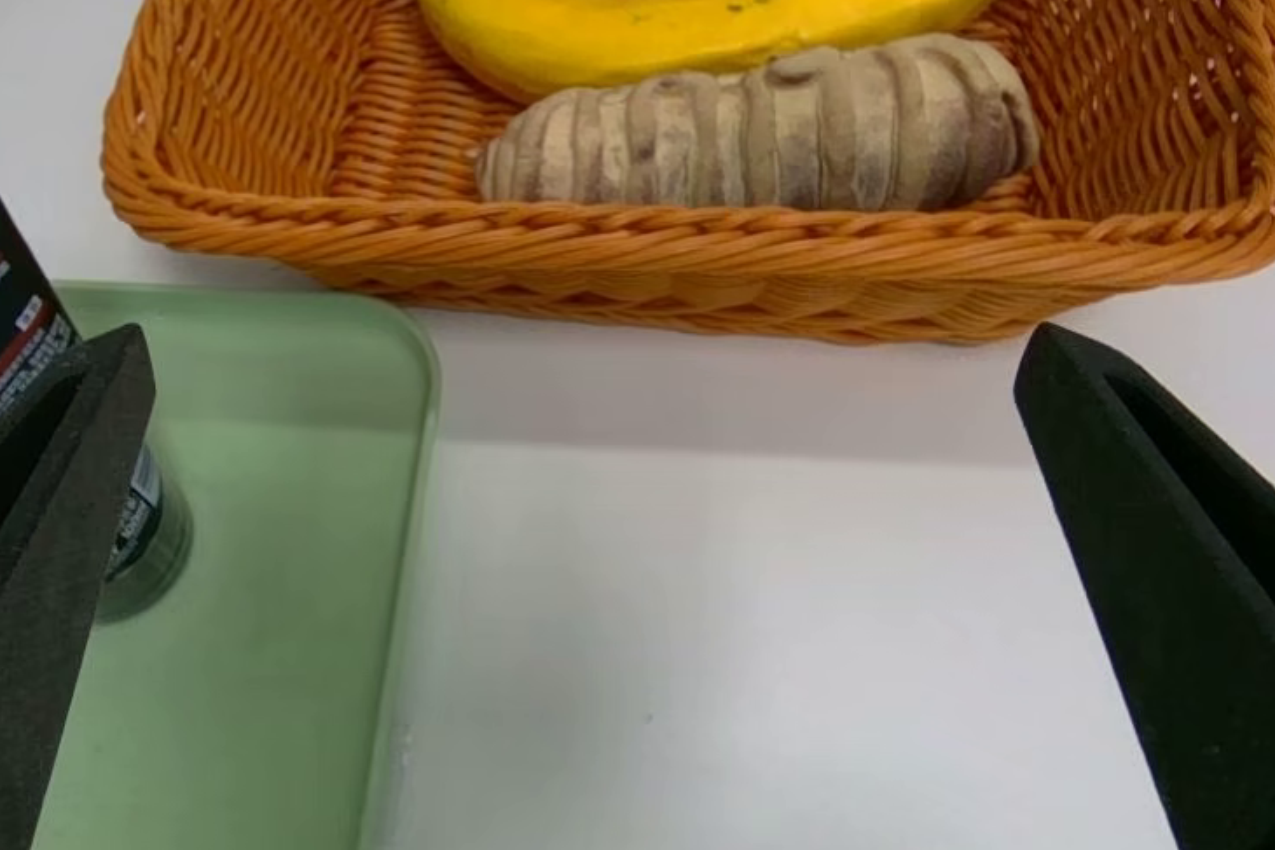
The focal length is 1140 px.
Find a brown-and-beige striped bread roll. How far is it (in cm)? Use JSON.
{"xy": [842, 130], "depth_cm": 29.0}
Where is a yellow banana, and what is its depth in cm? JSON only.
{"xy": [538, 39], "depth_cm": 35.1}
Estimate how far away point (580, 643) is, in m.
0.312
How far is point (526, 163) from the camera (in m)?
0.301
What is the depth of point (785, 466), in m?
0.333
